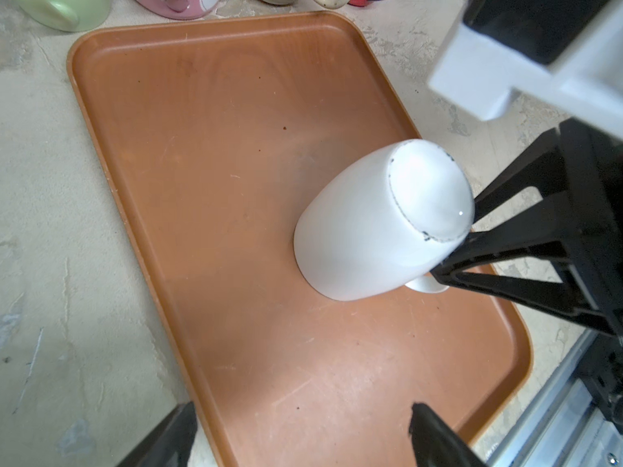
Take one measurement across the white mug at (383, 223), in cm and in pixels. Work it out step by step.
Actual size ≈ 7.2 cm
Edge pixels: (376, 150), (390, 290)
Size in the image = sqrt((390 - 376)^2 + (290 - 150)^2) = 141 px
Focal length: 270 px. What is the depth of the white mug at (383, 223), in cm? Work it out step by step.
Depth = focal length * actual size / size in the image = 270 * 7.2 / 141 = 13.8 cm
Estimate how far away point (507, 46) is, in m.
0.08
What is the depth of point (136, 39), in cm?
21.8
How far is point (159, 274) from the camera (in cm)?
17.9
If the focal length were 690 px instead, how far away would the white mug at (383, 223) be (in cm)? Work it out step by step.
Depth = focal length * actual size / size in the image = 690 * 7.2 / 141 = 35.2 cm
